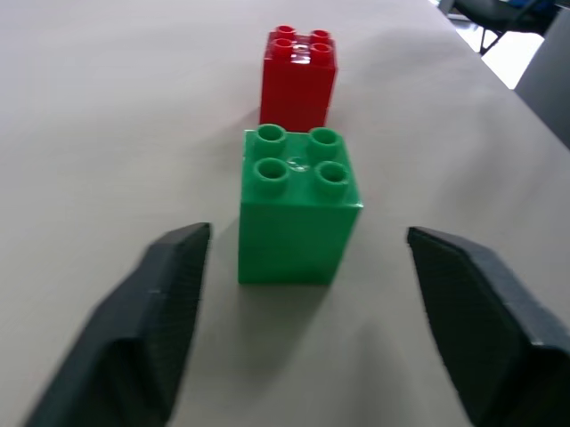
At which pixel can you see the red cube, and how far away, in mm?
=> (x=298, y=77), 155 millimeters
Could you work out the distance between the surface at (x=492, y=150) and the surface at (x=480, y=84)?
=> 78 millimeters.
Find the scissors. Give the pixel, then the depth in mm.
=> Scissors not visible.
